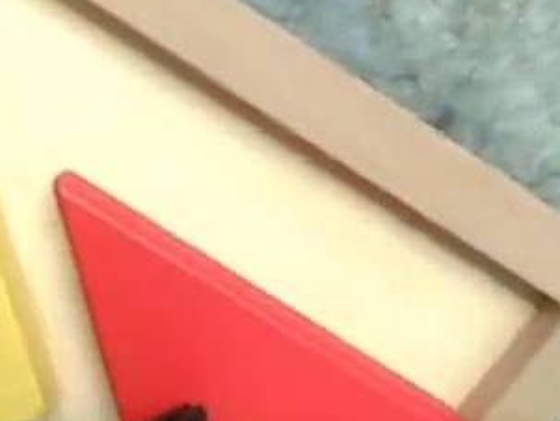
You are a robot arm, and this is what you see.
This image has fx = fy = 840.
straight-line distance the red triangle at (255, 392) to point (408, 265): 28 mm
the red triangle at (255, 392) range from camera: 116 mm
distance from camera to point (120, 162): 114 mm
camera range to point (226, 64): 104 mm
